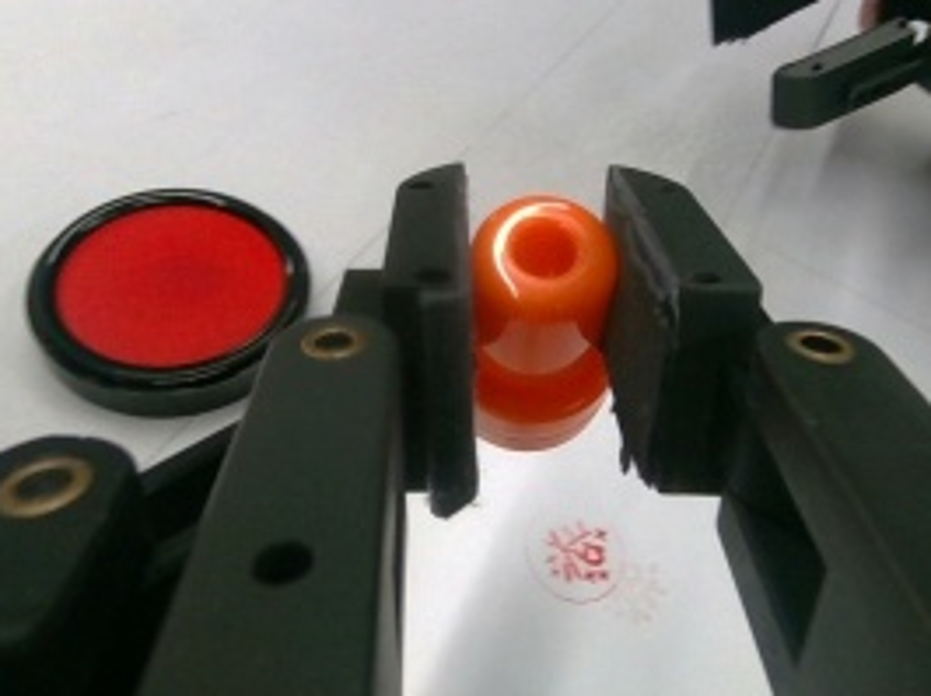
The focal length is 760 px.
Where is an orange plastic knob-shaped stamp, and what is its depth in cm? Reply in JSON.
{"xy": [540, 243], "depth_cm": 10.3}
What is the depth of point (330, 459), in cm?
6.1
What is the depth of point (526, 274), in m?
0.101
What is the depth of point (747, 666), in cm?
17.1
